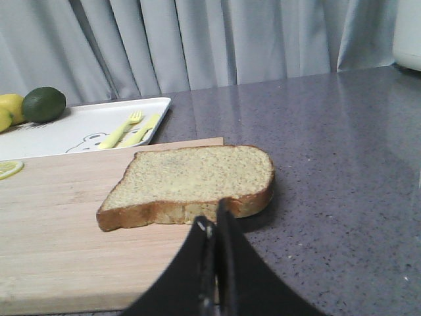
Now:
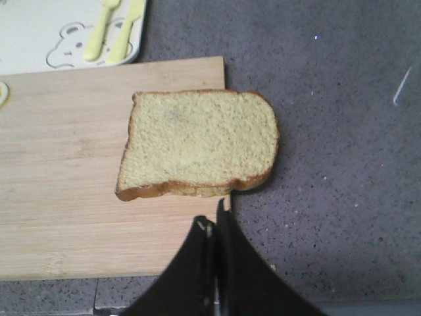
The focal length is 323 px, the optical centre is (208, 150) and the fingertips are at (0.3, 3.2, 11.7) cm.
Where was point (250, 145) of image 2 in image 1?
[243, 175]
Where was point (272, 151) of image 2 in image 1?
[266, 178]
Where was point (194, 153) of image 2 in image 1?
[186, 182]
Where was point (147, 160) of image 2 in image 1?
[137, 189]
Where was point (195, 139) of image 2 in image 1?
[188, 174]
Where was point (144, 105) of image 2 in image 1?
[144, 158]
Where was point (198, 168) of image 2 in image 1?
[188, 192]
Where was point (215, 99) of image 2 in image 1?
[212, 150]
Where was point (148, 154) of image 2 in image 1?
[139, 186]
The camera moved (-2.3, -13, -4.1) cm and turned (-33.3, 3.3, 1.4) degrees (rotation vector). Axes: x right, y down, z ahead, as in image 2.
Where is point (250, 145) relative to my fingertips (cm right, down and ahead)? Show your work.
In image 1: (243, 175)
Lens distortion: small
Corrected for the turn = (243, 175) rotated by (33.3, -3.3, -1.4) degrees = (225, -29)
Disparity in y = -29 - 145 = -174 px
Pixels from centre = -29 - 150 = -179 px
Depth = (focal length * move down - pixels from centre * move ahead) / disparity = (323 * (-13) - (-179) * (-4.1)) / (-174) = (-4199 - 733.9) / (-174) = -4932.9 / (-174) = 28.3 cm
Right of the camera = (x - centre x) * depth / focal length = (250 - 208) * 28.3 / 323 = 3.7 cm
Down from the camera = (y - centre y) * depth / focal length = (145 - 150) * 28.3 / 323 = -0.4 cm
Offset = (right, down, depth) - fingertips = (3.7, -0.4, 28.3) - (0.3, 3.2, 11.7) = (3.4, -3.6, 16.6) cm
If I closed now, would that point be between the fingertips? no
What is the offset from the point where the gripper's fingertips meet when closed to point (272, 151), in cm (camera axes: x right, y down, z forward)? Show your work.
In image 1: (266, 178)
Lens distortion: small
Corrected for the turn = (266, 178) rotated by (33.3, -3.3, -1.4) degrees = (251, -25)
Disparity in y = -25 - 151 = -176 px
Pixels from centre = -25 - 150 = -175 px
Depth = (focal length * move down - pixels from centre * move ahead) / disparity = (323 * (-13) - (-175) * (-4.1)) / (-176) = (-4199 - 717.5) / (-176) = -4916.5 / (-176) = 27.9 cm
Right of the camera = (x - centre x) * depth / focal length = (272 - 208) * 27.9 / 323 = 5.5 cm
Down from the camera = (y - centre y) * depth / focal length = (151 - 150) * 27.9 / 323 = 0.1 cm
Offset = (right, down, depth) - fingertips = (5.5, 0.1, 27.9) - (0.3, 3.2, 11.7) = (5.2, -3.1, 16.2) cm
If I closed now, would that point be between the fingertips? no
